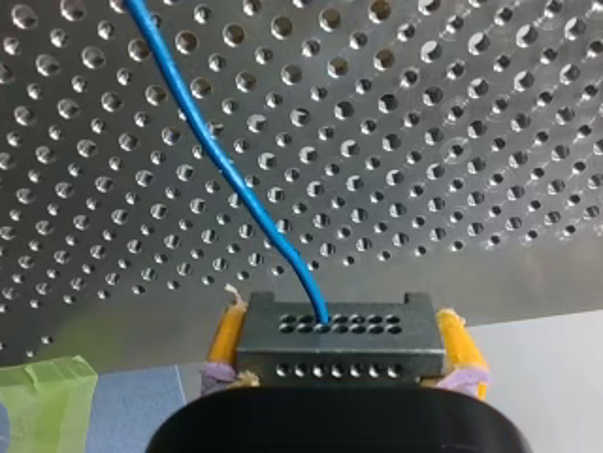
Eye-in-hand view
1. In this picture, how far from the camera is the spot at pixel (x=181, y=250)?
30.9 centimetres from the camera.
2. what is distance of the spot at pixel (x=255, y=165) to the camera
Roughly 27.6 centimetres from the viewpoint.
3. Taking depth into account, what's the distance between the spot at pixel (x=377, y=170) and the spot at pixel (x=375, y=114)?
It comes to 3.0 centimetres.
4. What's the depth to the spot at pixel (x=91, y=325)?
34.5 centimetres.
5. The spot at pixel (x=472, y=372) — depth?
11.2 centimetres.
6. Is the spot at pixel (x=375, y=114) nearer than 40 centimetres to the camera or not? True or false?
true
